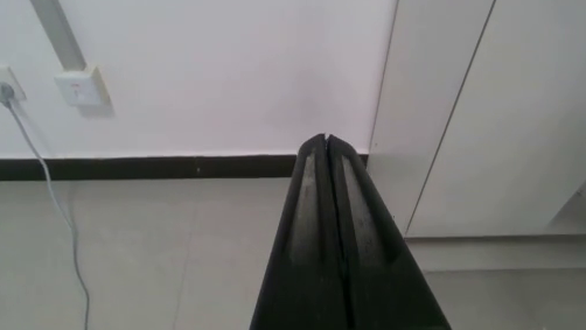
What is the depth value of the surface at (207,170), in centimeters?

Approximately 74.4 cm.

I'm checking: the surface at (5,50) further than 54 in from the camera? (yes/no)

no

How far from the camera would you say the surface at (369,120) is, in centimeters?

Roughly 69.3 cm.

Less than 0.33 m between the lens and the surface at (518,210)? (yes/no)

no

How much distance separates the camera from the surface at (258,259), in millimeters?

The camera is 667 mm from the surface at (258,259).

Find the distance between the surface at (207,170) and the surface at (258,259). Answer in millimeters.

Approximately 203 mm.

